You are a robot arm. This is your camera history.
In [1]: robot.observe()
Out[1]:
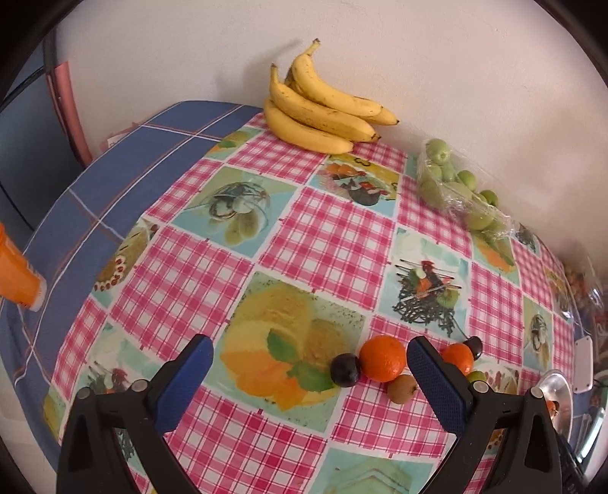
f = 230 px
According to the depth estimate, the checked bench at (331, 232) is 25 cm from the camera.
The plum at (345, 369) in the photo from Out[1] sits 16 cm from the camera.
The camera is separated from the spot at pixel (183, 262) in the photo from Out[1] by 21 cm.
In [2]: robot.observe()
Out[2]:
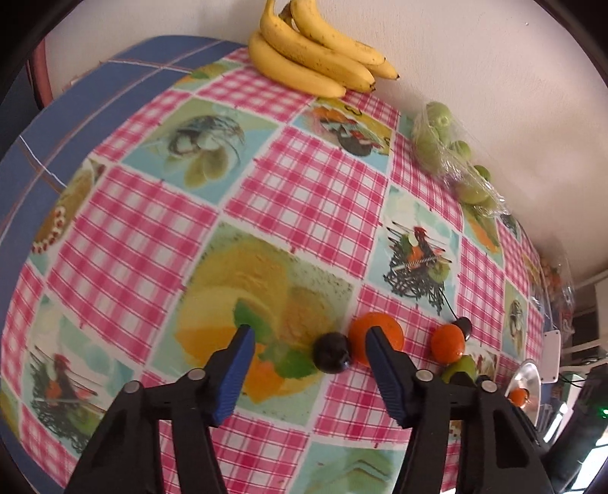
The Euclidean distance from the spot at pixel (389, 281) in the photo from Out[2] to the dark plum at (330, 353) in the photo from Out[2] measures 9 cm.
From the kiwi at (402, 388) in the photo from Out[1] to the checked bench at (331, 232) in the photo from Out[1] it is 17 cm.
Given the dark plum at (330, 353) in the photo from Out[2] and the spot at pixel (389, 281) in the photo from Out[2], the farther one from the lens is the spot at pixel (389, 281) in the photo from Out[2].
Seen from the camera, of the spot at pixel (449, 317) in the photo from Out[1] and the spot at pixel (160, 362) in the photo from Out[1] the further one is the spot at pixel (449, 317) in the photo from Out[1].
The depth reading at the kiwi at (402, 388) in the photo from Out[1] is 16 cm.
